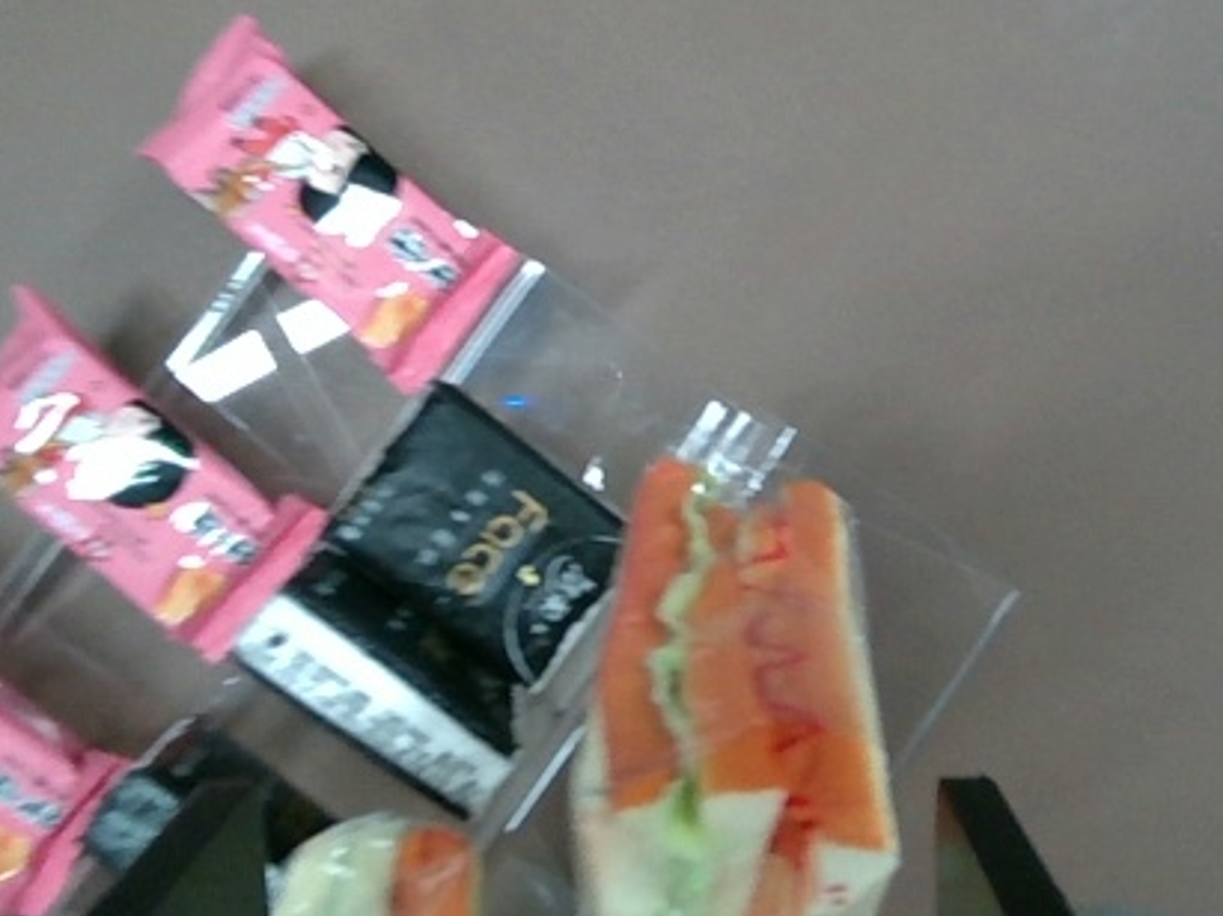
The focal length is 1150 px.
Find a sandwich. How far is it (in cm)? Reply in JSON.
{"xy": [739, 843], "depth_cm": 18.1}
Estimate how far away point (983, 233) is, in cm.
44.2
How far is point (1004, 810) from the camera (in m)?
0.127
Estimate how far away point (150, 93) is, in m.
0.412
